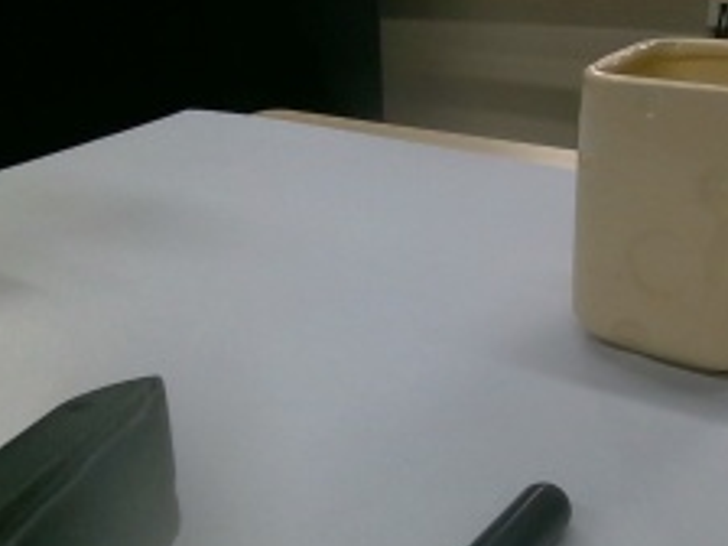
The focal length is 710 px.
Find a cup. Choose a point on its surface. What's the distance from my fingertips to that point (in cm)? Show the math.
Where the fingertips would meet: at (506, 394), depth: about 11.2 cm
Cup: at (713, 115), depth: about 22.4 cm
Forward = object depth - fingertip depth = 22.4 - 11.2 = 11.2 cm
Right of the fingertips: about 7.5 cm
Down from the fingertips: about -8.2 cm
Total distance = sqrt(forward^2 + right^2 + down^2) = sqrt(11.2^2 + 7.5^2 + (-8.2)^2) = 15.8 cm
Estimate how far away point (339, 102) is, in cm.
140.3
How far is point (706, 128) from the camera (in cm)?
22.6
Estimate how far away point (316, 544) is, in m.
0.215
